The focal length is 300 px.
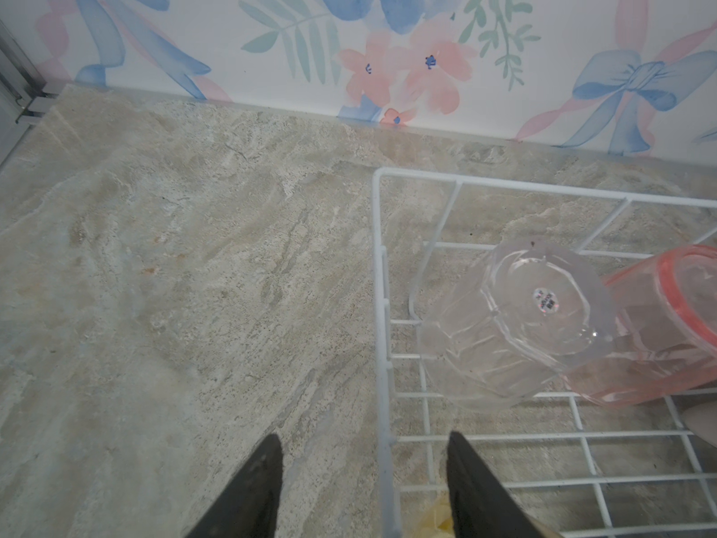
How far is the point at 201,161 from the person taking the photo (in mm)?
306

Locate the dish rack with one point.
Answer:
[379,223]

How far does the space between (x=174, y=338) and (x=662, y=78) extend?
21.56 inches

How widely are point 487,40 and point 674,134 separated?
296 mm

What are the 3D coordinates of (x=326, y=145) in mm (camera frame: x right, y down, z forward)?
(-35, -127, 335)

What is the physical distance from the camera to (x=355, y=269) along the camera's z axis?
0.27m

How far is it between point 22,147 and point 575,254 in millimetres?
464

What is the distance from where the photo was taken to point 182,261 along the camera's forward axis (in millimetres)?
256

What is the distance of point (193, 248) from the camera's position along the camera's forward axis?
0.26 metres

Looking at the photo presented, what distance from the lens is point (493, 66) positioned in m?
0.33

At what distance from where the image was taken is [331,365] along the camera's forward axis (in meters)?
0.23

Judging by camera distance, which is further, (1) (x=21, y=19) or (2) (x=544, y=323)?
(1) (x=21, y=19)

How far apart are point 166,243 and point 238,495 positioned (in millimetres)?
248

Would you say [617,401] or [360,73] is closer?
[617,401]

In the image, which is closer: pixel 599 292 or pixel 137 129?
pixel 599 292

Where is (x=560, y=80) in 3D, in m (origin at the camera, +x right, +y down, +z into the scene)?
(0.228, -0.198, 0.339)

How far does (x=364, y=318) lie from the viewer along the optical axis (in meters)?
0.25

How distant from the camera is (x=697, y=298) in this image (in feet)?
0.51
